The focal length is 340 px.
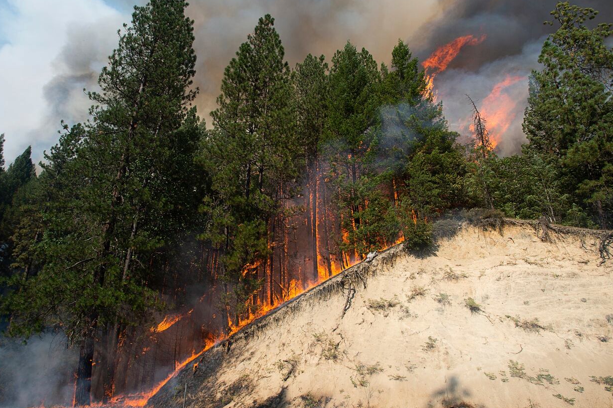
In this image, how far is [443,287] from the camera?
16.3 m

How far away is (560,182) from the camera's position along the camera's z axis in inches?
810

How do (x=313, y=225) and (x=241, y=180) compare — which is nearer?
(x=241, y=180)

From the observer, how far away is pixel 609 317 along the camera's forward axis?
46.4 ft

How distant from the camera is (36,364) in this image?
21789 millimetres

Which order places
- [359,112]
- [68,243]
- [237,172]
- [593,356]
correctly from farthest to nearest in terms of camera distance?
[359,112]
[237,172]
[68,243]
[593,356]

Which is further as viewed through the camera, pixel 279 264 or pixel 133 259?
pixel 279 264

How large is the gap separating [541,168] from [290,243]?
1662 cm

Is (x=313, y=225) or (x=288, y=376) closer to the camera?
(x=288, y=376)

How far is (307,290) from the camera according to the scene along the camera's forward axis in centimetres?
1801

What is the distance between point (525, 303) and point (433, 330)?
4000 millimetres

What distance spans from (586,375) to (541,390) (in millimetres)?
1794

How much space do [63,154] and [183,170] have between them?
15.2 metres

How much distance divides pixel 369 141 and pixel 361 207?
4.43 meters

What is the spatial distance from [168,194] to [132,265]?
4.44 m

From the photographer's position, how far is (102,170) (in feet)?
57.1

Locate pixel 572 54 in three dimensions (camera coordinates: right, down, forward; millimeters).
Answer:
(15435, -8769, 20340)

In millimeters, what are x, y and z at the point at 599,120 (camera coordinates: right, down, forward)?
(15511, -4528, 18895)

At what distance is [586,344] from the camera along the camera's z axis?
13.4 meters

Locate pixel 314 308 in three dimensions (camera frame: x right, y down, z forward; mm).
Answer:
(337, 5114, 16979)

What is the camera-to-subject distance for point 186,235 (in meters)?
22.6

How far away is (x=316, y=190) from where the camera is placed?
89.1 ft

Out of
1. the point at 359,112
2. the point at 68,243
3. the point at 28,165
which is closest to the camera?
the point at 68,243
